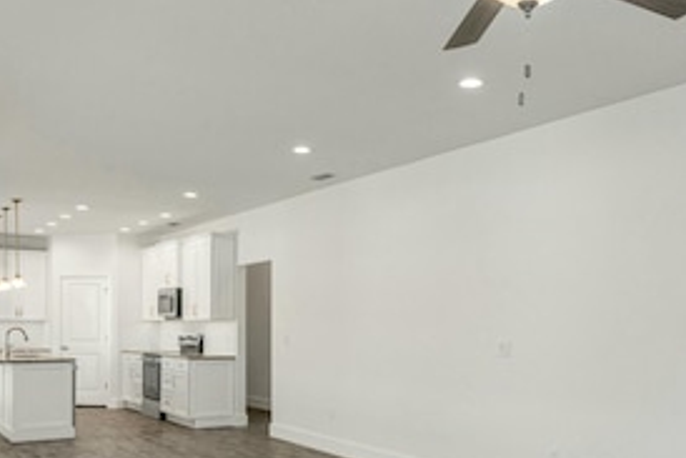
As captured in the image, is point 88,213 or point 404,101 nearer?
point 404,101

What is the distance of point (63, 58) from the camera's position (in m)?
4.17

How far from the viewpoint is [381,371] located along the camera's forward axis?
7.01 m

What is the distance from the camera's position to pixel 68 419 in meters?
8.66

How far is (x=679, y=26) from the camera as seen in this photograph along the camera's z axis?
145 inches

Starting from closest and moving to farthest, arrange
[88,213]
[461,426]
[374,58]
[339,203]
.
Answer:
[374,58] < [461,426] < [339,203] < [88,213]

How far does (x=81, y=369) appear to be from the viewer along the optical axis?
11.9m

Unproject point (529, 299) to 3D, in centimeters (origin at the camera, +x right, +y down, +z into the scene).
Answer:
(136, 52, 550)

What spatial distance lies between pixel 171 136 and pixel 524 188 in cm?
264

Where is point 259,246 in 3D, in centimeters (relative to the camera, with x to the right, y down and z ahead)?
(-101, 23, 933)

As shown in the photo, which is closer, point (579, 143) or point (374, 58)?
point (374, 58)

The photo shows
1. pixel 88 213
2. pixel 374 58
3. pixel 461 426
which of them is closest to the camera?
pixel 374 58

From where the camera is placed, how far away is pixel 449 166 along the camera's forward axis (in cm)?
639

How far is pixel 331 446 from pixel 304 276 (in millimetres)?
1869

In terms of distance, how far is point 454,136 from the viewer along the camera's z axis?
588 cm

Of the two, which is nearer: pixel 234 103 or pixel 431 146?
pixel 234 103

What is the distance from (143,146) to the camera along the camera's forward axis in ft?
19.9

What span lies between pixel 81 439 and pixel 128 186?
119 inches

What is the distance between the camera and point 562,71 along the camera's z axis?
14.3 feet

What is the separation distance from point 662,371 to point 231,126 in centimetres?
330

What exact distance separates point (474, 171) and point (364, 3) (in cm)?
288

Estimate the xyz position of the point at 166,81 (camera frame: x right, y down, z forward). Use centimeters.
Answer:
(-102, -84, 453)

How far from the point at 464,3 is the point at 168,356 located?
7.59 m
